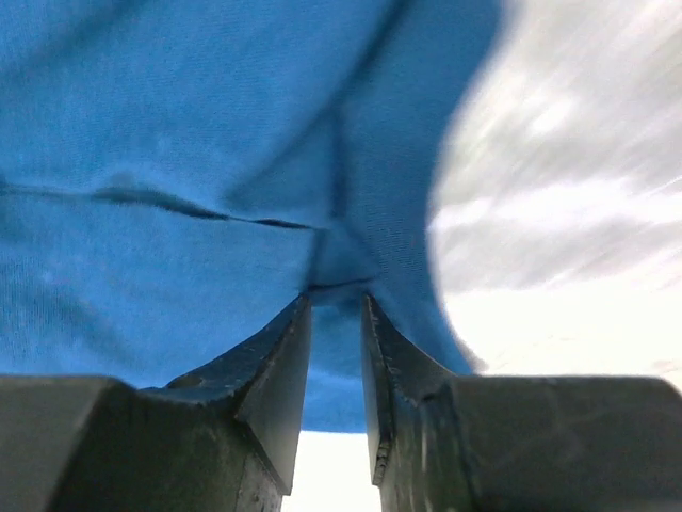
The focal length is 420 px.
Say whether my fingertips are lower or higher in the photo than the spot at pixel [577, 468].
higher

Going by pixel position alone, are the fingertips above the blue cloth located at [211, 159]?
no

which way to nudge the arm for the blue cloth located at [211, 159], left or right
left

